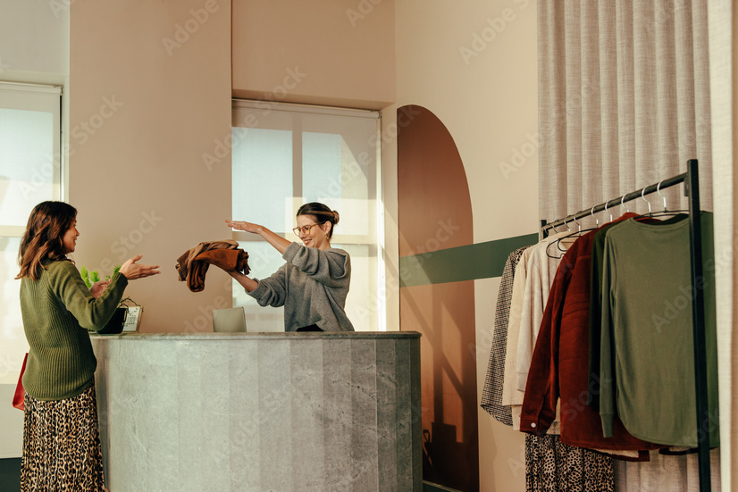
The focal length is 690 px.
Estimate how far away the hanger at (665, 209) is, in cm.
209.7
